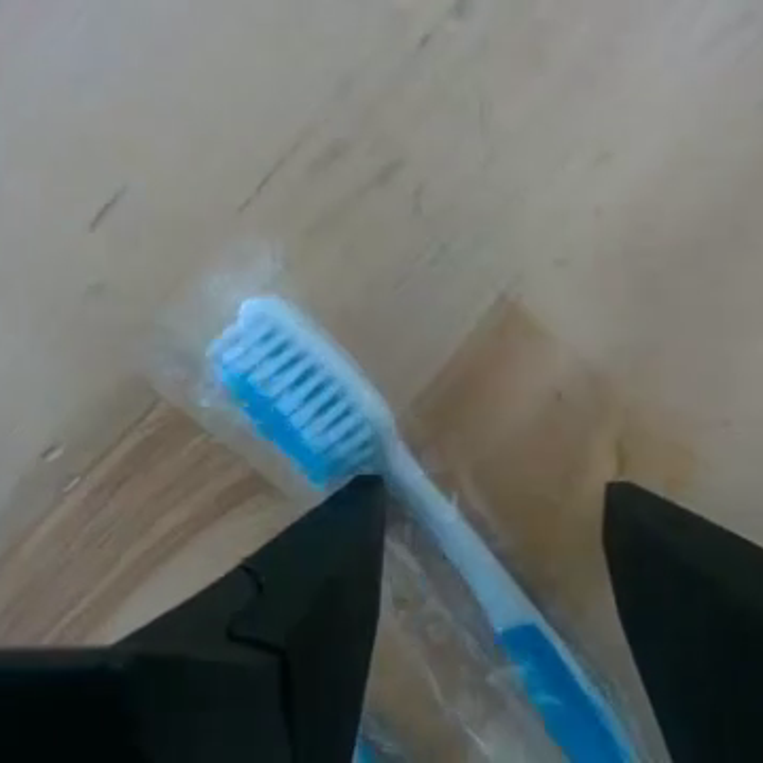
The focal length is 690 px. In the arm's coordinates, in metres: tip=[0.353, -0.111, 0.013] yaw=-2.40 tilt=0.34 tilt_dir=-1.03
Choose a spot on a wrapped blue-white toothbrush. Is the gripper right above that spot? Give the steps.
Wrapped blue-white toothbrush: at (295, 399)
Where the gripper would land: (492, 504)
Offset right in the picture: about -0.030 m
Offset up in the picture: about 0.017 m
Picture right, in the arm's axes = (cos(yaw), sin(yaw)) = (cos(-2.40), sin(-2.40)) = (-0.737, -0.675)
Picture up, in the arm's axes = (-sin(yaw), cos(yaw)) = (0.675, -0.737)
Move = offset right * picture right + offset up * picture up = -0.030 * (-0.737, -0.675) + 0.017 * (0.675, -0.737) = (0.034, 0.008) m
Target = tip + move = (0.353, -0.111) + (0.034, 0.008) = (0.387, -0.103) m
Length of the move = sqrt(0.034^2 + 0.008^2) = 0.035 m
Lined up (within 0.02 m)? 0.035 >= 0.02, so no
